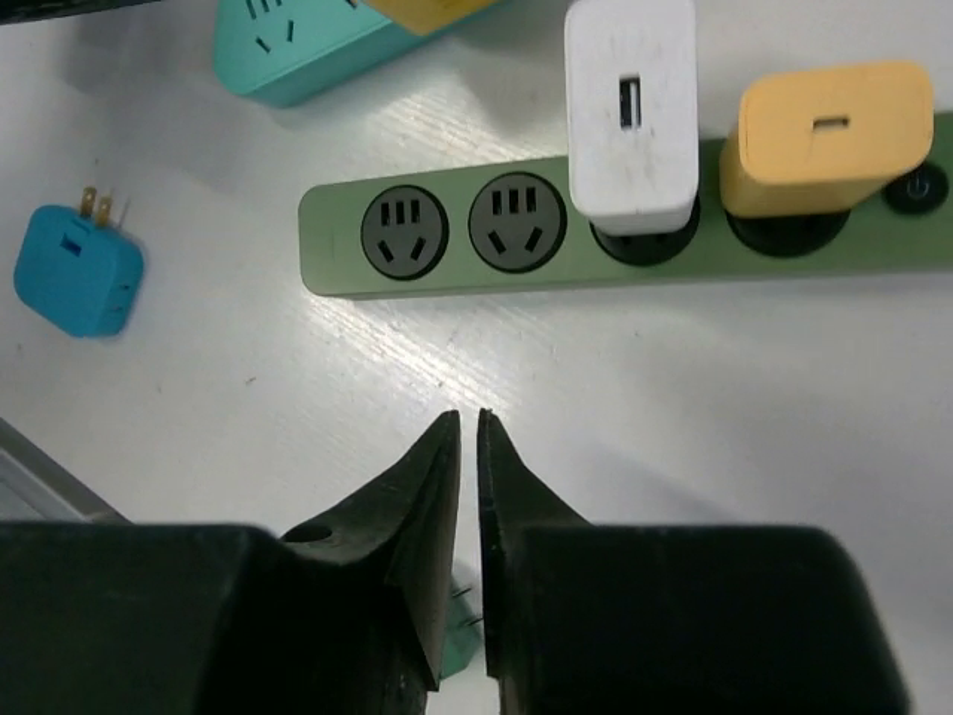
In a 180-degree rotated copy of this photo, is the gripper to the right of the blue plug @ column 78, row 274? No
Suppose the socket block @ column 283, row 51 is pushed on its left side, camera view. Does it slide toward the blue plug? No
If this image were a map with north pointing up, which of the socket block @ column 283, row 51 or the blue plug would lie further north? The socket block
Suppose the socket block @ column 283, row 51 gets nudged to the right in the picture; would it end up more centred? Yes
